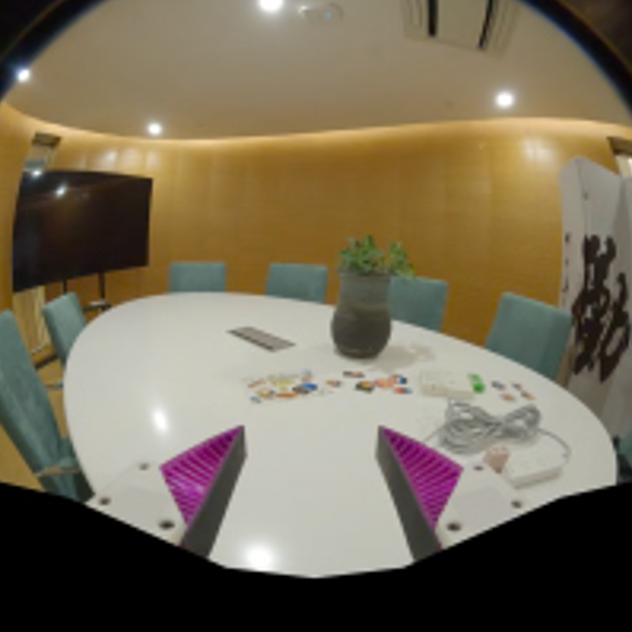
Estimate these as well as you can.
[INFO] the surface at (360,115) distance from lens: 2.25m
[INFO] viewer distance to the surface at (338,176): 3.17m
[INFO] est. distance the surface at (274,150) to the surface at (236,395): 3.46m
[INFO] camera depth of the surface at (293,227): 3.47m
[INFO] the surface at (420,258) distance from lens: 2.80m
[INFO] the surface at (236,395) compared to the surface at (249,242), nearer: the surface at (236,395)
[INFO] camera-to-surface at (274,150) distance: 3.14m
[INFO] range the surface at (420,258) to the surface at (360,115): 1.66m
